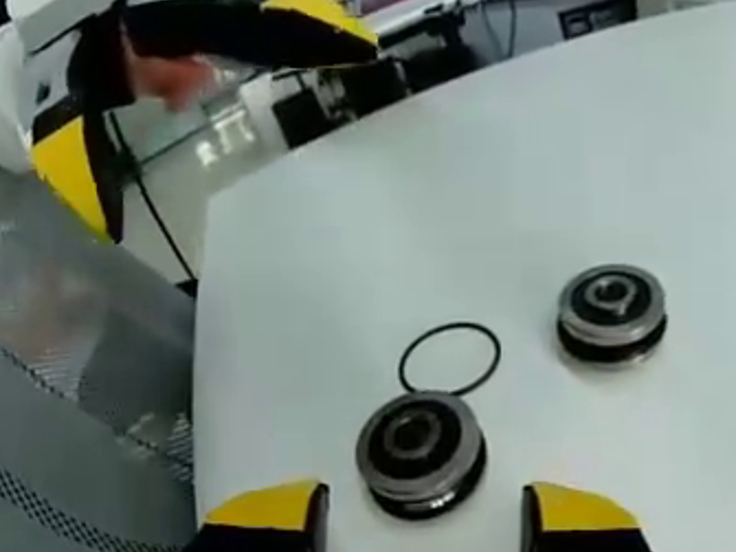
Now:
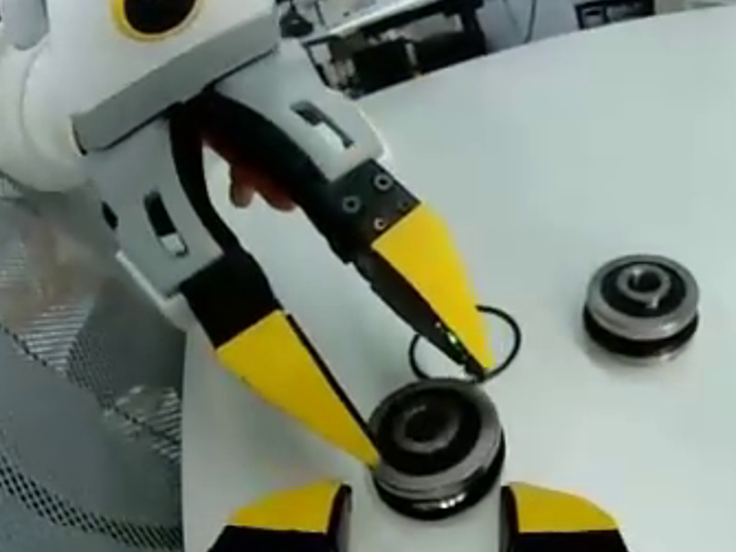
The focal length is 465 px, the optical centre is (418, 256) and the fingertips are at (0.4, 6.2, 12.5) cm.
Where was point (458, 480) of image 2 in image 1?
[444, 482]
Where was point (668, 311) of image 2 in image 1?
[636, 316]
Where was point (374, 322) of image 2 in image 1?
[367, 343]
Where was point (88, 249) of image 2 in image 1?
[90, 284]
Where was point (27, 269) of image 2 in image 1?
[34, 304]
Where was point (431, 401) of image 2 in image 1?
[416, 412]
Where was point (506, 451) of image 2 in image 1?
[487, 455]
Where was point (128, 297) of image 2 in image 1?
[134, 331]
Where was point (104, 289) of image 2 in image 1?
[109, 322]
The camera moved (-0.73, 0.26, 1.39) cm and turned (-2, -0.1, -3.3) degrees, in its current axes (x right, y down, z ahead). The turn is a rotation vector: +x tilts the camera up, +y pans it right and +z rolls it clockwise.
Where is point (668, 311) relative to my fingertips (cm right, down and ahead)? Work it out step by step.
Match in image 1: (636, 316)
Lens distortion: too large to triangulate
Depth by eye ~ 13.8 cm
Right of the camera ~ 8.3 cm
Down from the camera ~ 1.8 cm
From the fingertips = (right, down, depth) - fingertips = (8.3, 1.8, 13.8) - (0.4, 6.2, 12.5) = (7.9, -4.4, 1.3) cm
Between the fingers? no
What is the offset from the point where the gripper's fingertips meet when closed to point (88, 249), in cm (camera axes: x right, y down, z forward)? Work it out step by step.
Match in image 1: (90, 284)
Lens distortion: too large to triangulate
Depth by eye ~ 24.8 cm
Right of the camera ~ -21.5 cm
Down from the camera ~ -0.5 cm
From the fingertips = (right, down, depth) - fingertips = (-21.5, -0.5, 24.8) - (0.4, 6.2, 12.5) = (-21.9, -6.7, 12.3) cm
Between the fingers? no
